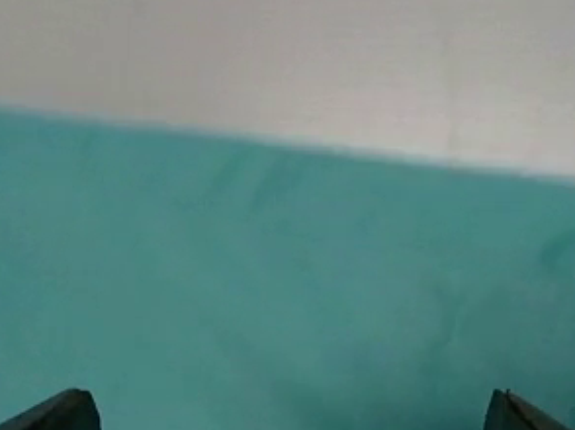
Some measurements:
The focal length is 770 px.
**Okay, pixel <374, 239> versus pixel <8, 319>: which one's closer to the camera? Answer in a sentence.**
Checking pixel <374, 239> against pixel <8, 319>, the one with less depth is pixel <374, 239>.

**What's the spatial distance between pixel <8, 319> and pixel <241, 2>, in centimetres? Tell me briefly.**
distance from pixel <8, 319> to pixel <241, 2> is roughly 16.5 cm

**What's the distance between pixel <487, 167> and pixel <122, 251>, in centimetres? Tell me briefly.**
distance from pixel <487, 167> to pixel <122, 251> is roughly 14.9 cm

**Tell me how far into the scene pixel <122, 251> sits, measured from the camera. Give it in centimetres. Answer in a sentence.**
Relative to the camera, pixel <122, 251> sits at a depth of 31.8 cm.

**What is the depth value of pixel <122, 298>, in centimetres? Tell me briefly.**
In camera coordinates, pixel <122, 298> has a depth of 31.7 cm.

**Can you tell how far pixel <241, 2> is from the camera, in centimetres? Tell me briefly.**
The photo places pixel <241, 2> at a depth of 31.1 cm.

